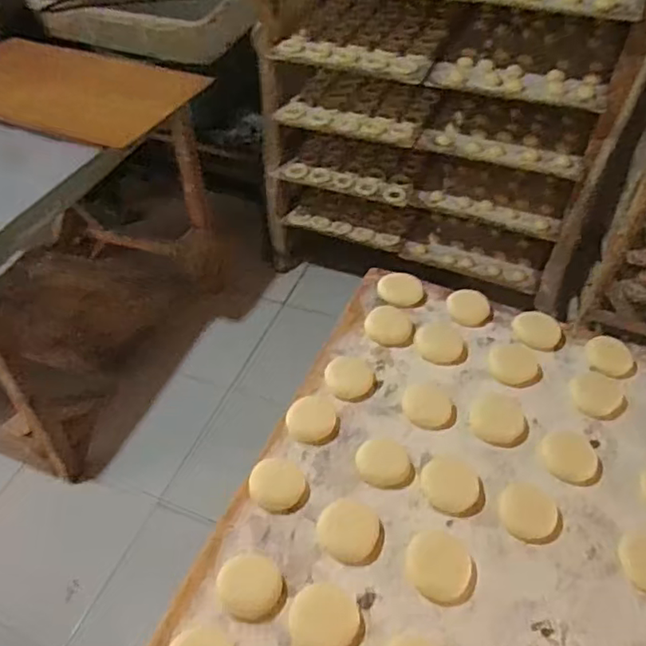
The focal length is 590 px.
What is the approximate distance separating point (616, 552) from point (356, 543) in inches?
8.36

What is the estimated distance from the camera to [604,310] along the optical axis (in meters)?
1.711

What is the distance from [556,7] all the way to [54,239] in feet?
5.641

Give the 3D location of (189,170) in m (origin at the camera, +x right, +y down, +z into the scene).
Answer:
(-0.407, -0.465, 1.798)

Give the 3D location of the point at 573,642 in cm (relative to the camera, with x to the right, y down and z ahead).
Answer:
(18.7, 23.8, 44.0)

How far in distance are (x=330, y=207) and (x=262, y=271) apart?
0.618 meters

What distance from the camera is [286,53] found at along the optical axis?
154.4 cm

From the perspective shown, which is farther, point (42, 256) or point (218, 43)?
point (42, 256)

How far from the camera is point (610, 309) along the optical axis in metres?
1.700

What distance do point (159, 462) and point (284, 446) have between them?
1.270 meters

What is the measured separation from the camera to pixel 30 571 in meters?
1.604

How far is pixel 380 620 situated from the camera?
44.9 centimetres

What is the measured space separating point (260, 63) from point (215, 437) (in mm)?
1103

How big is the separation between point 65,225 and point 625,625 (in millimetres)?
2108

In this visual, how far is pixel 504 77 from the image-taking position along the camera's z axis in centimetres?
145.5

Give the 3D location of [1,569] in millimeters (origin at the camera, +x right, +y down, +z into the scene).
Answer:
(-855, 657, 1572)

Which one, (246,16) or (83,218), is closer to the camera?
(246,16)

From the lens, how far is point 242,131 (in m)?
2.015

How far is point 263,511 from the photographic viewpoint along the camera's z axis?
1.680 feet

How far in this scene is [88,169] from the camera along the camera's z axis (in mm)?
1356

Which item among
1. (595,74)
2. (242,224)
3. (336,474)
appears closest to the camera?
(336,474)

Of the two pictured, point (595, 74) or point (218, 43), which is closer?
point (595, 74)

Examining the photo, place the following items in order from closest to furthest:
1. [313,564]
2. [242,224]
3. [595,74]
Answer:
[313,564] < [595,74] < [242,224]
